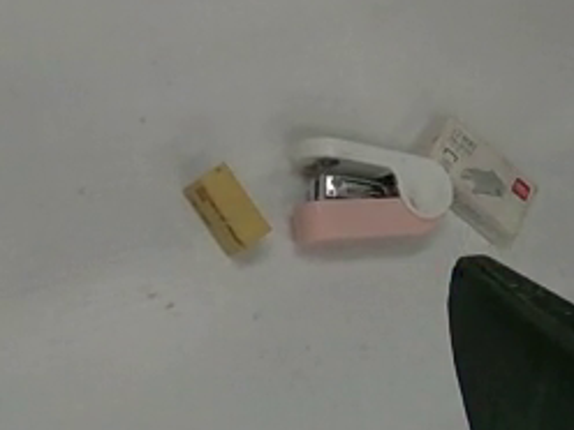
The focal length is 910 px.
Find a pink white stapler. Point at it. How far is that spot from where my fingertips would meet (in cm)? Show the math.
Where the fingertips would meet: pixel (168, 270), depth: about 14.9 cm
Pink white stapler: pixel (376, 193), depth: about 36.3 cm
Ahead = object depth - fingertip depth = 36.3 - 14.9 = 21.4 cm
Right of the fingertips: about 7.5 cm
Down from the fingertips: about -0.7 cm
Total distance = sqrt(ahead^2 + right^2 + down^2) = sqrt(21.4^2 + 7.5^2 + (-0.7)^2) = 22.7 cm
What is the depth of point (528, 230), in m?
0.412
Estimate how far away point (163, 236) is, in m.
0.346
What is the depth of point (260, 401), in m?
0.343
